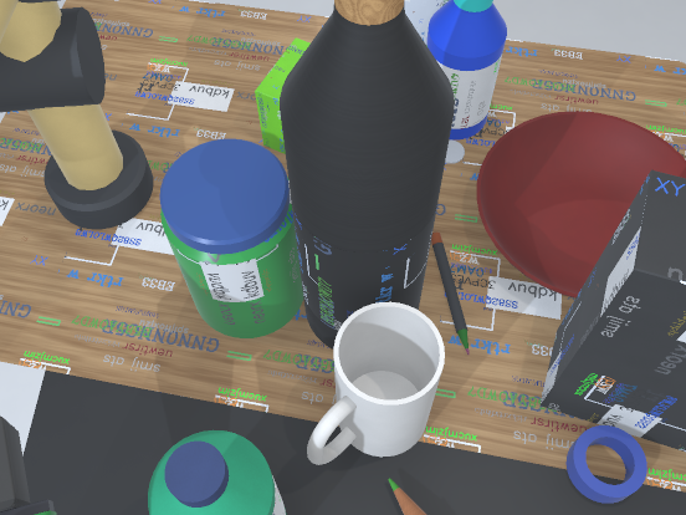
the camera and the jar @ (234,235) more than 90 cm apart? No.
How far into the scene is the bottle @ (364,151), counting from the camera? In centimetres, please. 34.6
When you look at this picture and think about how far things are from the camera, which would you say is nearer, pixel (134,453) or pixel (4,179)? pixel (134,453)
Depth estimate for the mug @ (380,368), please. In centimetres, please. 54.0
From this vantage point, how far off is pixel (83,280)? In centimetres, please. 58.8
Need to know the nearer one: pixel (369,316) or pixel (467,8). pixel (369,316)
Is distance camera to pixel (379,332) smaller than 20 cm? No.
